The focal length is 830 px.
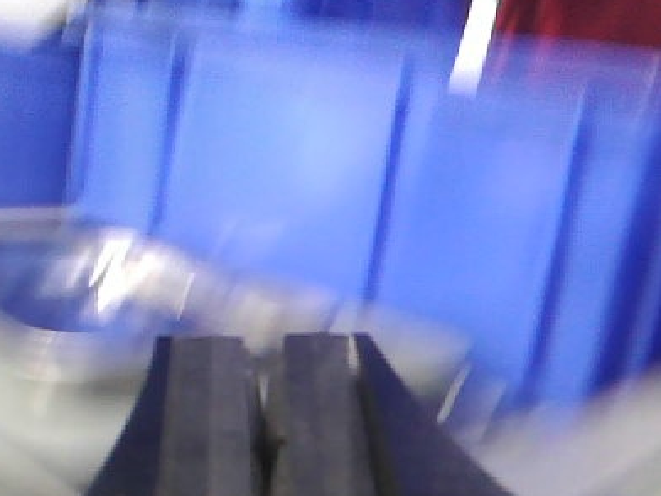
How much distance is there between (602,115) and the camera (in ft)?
1.528

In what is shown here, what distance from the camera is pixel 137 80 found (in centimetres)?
68.6

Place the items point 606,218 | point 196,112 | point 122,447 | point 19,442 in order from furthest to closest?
point 196,112
point 606,218
point 19,442
point 122,447

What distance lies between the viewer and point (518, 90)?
48.4 centimetres

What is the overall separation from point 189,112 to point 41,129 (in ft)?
0.548

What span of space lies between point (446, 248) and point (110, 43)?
1.201ft

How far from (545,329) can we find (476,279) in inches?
1.85

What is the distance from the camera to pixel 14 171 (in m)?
0.713

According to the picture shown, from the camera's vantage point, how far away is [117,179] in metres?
0.697

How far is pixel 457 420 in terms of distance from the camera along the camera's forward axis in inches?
19.13

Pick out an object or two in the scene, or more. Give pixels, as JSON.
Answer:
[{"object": "shiny tray", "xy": [49, 296]}]

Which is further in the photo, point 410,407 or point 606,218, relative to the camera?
point 606,218

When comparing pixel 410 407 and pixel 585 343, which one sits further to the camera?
pixel 585 343

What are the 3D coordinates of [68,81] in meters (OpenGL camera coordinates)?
(-0.236, 0.149, -0.738)

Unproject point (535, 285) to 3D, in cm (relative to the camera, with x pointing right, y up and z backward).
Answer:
(11.3, -2.0, -49.1)

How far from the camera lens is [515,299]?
1.637ft

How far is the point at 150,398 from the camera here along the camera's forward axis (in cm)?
9.7

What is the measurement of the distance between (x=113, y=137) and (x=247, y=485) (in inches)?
25.73
